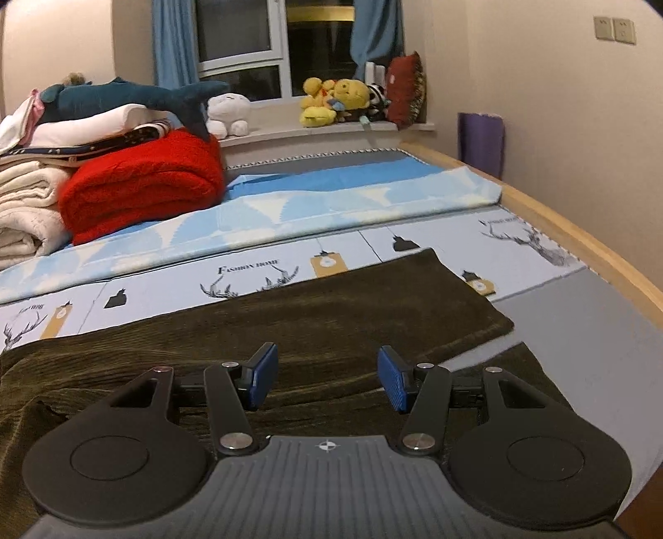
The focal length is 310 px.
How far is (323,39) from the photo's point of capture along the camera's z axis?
173.9 cm

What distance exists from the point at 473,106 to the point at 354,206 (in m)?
1.033

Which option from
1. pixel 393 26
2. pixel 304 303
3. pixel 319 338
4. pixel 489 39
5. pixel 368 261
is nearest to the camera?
pixel 319 338

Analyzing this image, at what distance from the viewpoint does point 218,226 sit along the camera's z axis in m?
0.778

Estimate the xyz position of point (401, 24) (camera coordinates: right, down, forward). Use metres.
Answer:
(0.485, -1.670, 1.490)

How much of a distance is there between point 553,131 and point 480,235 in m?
0.721

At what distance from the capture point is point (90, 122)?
0.710 meters

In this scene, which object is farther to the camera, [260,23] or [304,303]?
[260,23]

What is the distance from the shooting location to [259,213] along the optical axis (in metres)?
0.813

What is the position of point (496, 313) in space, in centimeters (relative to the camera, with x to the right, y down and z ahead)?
(25.8, 5.5, 42.3)

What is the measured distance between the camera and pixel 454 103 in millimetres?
1269

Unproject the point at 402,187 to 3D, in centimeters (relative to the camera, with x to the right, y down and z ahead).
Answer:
(23.1, -27.9, 91.2)

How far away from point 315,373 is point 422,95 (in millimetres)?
1392

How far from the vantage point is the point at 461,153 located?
120.5 centimetres

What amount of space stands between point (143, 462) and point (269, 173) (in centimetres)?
121.5

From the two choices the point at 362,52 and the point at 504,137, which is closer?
the point at 504,137

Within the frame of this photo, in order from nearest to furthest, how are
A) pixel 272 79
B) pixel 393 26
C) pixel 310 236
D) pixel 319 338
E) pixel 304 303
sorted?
pixel 319 338, pixel 304 303, pixel 310 236, pixel 393 26, pixel 272 79

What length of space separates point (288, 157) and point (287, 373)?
1182 mm

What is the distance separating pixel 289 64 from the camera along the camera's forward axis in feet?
5.931

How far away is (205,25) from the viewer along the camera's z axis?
153.1 centimetres

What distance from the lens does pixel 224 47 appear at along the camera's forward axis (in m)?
1.650

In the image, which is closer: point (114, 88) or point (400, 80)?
point (114, 88)

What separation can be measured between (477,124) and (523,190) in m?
0.346
